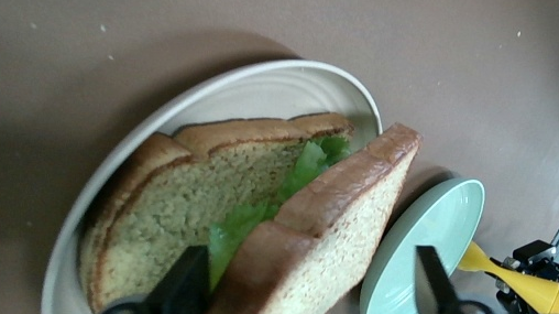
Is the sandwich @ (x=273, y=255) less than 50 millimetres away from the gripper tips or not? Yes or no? Yes.
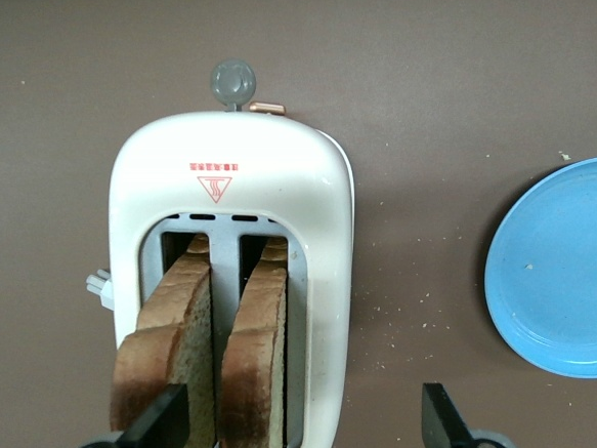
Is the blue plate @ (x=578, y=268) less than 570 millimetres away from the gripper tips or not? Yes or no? Yes.
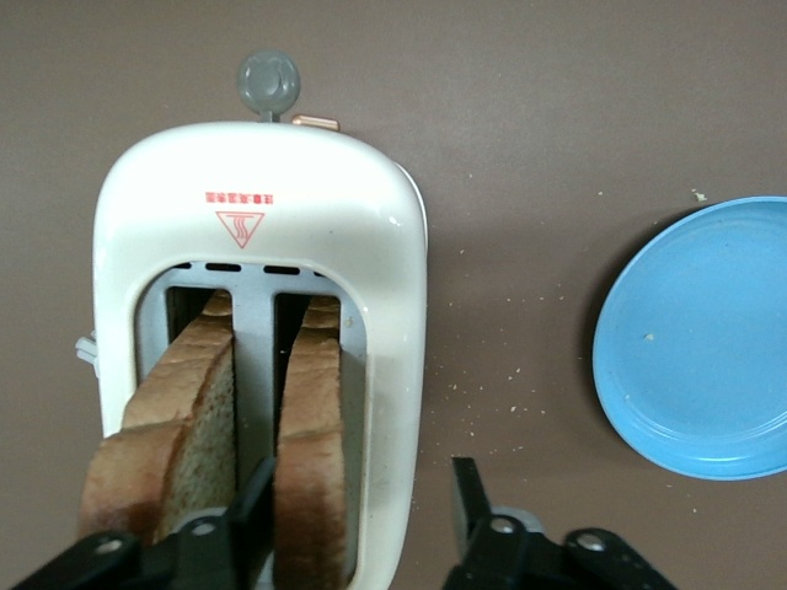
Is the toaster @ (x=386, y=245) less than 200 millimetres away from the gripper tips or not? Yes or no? Yes.
